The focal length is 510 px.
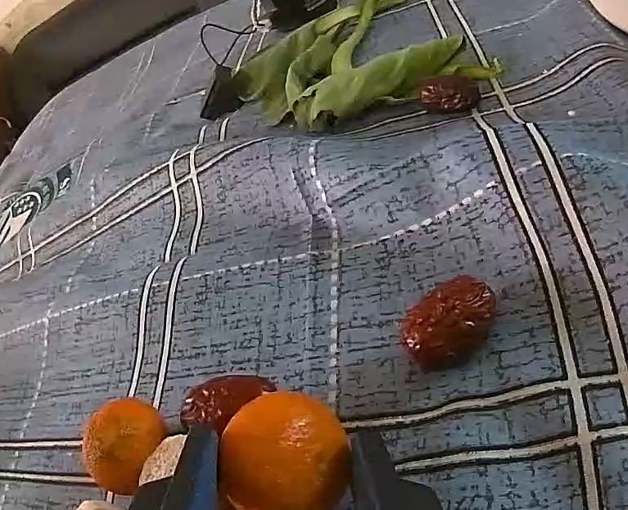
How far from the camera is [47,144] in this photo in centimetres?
50.5

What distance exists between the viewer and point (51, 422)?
0.192 metres

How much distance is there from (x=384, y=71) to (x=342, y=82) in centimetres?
2.1

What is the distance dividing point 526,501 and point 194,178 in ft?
0.684

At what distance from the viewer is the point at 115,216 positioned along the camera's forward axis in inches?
10.97

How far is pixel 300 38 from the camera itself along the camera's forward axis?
0.312 metres

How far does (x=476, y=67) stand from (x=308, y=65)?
104 mm

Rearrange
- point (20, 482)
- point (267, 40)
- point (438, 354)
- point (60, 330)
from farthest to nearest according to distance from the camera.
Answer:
point (267, 40) → point (60, 330) → point (20, 482) → point (438, 354)

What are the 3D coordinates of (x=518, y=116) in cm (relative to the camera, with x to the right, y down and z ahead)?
(8.4, -5.8, 19.0)

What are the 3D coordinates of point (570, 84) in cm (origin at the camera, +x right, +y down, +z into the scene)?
(11.1, -7.6, 18.9)

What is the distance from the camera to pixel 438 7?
299 mm

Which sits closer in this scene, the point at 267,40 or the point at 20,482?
the point at 20,482

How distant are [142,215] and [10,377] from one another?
4.56 inches

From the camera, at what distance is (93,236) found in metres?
0.278

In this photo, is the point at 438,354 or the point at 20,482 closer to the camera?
the point at 438,354

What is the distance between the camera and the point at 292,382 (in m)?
0.155

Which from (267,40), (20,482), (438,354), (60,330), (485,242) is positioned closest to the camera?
(438,354)

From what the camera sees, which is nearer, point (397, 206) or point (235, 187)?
point (397, 206)

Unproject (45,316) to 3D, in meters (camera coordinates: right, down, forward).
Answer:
(-0.147, 0.031, 0.246)

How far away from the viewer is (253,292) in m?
0.187

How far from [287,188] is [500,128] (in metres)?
0.091

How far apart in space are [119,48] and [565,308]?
57.59 inches

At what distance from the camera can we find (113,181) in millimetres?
307
